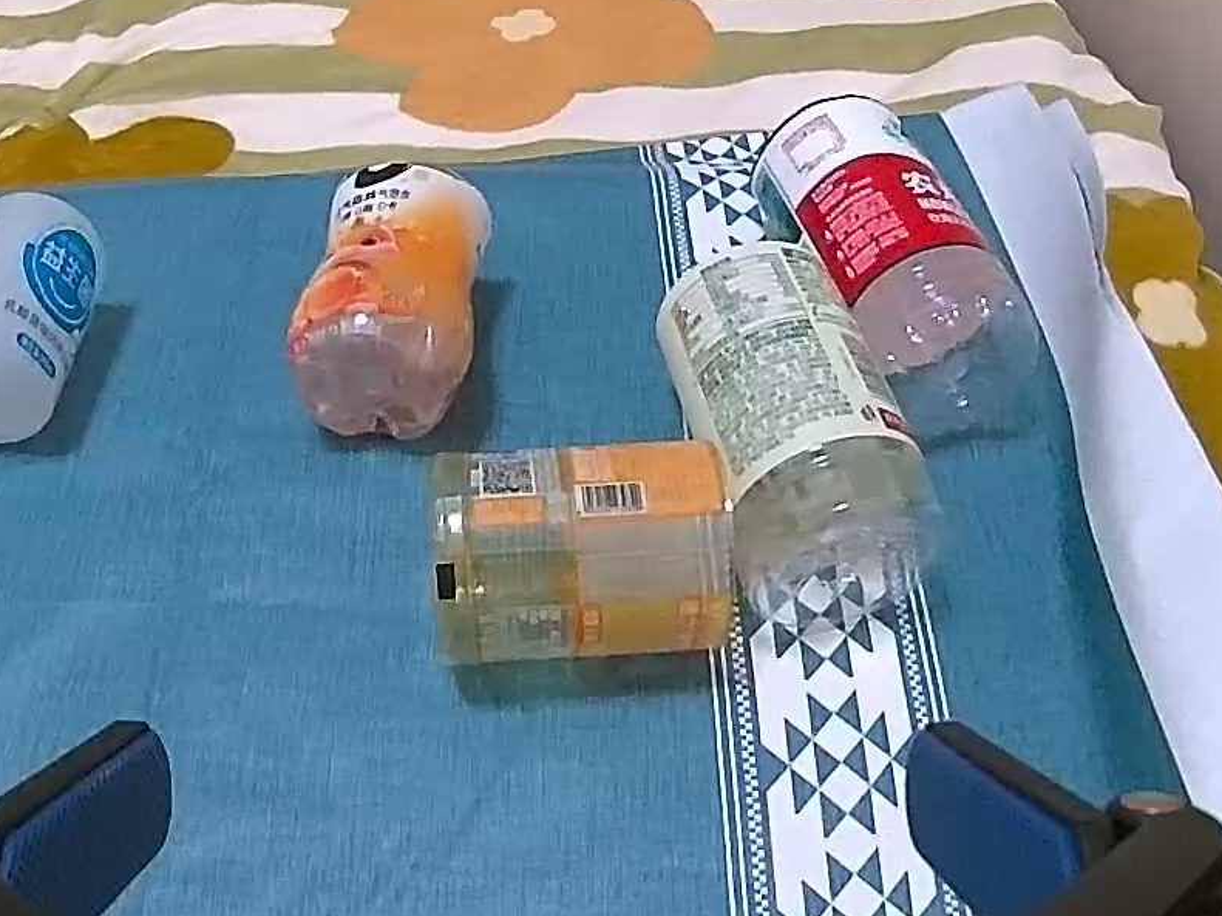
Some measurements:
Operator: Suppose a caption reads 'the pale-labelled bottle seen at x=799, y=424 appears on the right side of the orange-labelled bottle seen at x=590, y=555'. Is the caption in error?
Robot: no
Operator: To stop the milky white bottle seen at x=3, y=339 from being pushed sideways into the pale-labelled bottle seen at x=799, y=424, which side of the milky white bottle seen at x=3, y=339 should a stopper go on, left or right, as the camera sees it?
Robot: right
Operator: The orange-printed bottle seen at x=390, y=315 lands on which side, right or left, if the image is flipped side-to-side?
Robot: right
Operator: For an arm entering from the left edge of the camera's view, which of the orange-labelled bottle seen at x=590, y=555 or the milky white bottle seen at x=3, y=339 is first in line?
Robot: the milky white bottle
